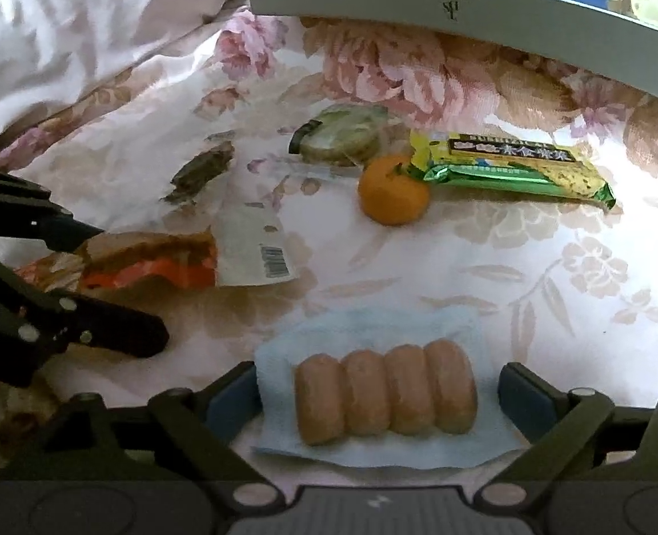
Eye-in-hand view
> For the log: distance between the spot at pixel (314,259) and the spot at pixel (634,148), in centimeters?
20.2
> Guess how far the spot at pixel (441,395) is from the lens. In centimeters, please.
12.3
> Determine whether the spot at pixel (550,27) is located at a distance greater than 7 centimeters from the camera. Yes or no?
yes
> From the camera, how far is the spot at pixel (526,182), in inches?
7.4
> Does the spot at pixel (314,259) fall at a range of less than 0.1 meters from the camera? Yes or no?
no
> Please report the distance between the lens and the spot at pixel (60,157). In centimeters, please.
27.4
